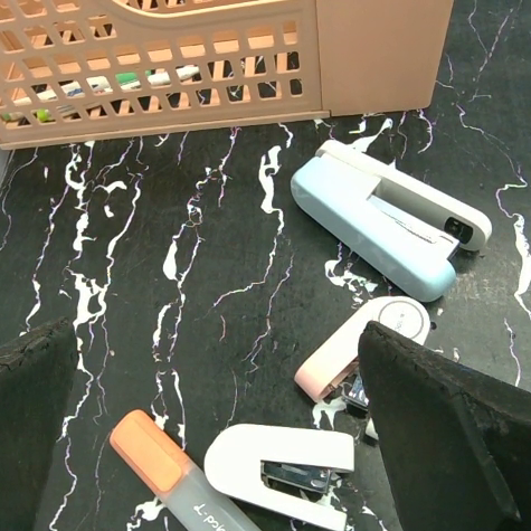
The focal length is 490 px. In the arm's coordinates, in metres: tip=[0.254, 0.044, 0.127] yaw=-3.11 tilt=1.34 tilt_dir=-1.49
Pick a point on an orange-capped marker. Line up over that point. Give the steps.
Orange-capped marker: at (207, 513)
Where the gripper would land: (264, 404)
Offset right in the image ≈ -0.027 m
Offset up in the image ≈ -0.052 m
Image right, in the arm's axes = (cos(yaw), sin(yaw)) = (cos(-3.11), sin(-3.11)) = (-1.000, -0.032)
Image up, in the arm's axes = (-sin(yaw), cos(yaw)) = (0.032, -1.000)
Move = offset right × image right + offset up × image up = -0.027 × (-1.000, -0.032) + (-0.052) × (0.032, -1.000) = (0.025, 0.053) m
Target = tip + move = (0.254, 0.044) + (0.025, 0.053) = (0.279, 0.097) m
Length of the move = √(0.025² + 0.053²) = 0.059 m
Lined up already (within 0.02 m)? 0.059 ≥ 0.02, so no
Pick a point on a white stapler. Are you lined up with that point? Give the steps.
White stapler: at (280, 453)
Where the gripper would land: (264, 404)
Offset right in the image ≈ 0.009 m
Offset up in the image ≈ -0.027 m
Image right, in the arm's axes = (cos(yaw), sin(yaw)) = (cos(-3.11), sin(-3.11)) = (-1.000, -0.032)
Image up, in the arm's axes = (-sin(yaw), cos(yaw)) = (0.032, -1.000)
Move = offset right × image right + offset up × image up = 0.009 × (-1.000, -0.032) + (-0.027) × (0.032, -1.000) = (-0.010, 0.027) m
Target = tip + move = (0.254, 0.044) + (-0.010, 0.027) = (0.244, 0.071) m
Length of the move = √((-0.010)² + 0.027²) = 0.029 m
Lined up (within 0.02 m)? 0.029 ≥ 0.02, so no
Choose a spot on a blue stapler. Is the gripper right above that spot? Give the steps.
Blue stapler: at (401, 224)
Where the gripper would land: (264, 404)
Offset right in the image ≈ 0.079 m
Offset up in the image ≈ 0.086 m
Image right, in the arm's axes = (cos(yaw), sin(yaw)) = (cos(-3.11), sin(-3.11)) = (-1.000, -0.032)
Image up, in the arm's axes = (-sin(yaw), cos(yaw)) = (0.032, -1.000)
Move = offset right × image right + offset up × image up = 0.079 × (-1.000, -0.032) + 0.086 × (0.032, -1.000) = (-0.076, -0.089) m
Target = tip + move = (0.254, 0.044) + (-0.076, -0.089) = (0.178, -0.045) m
Length of the move = √((-0.076)² + (-0.089)²) = 0.117 m
Lined up (within 0.02 m)? 0.117 ≥ 0.02, so no
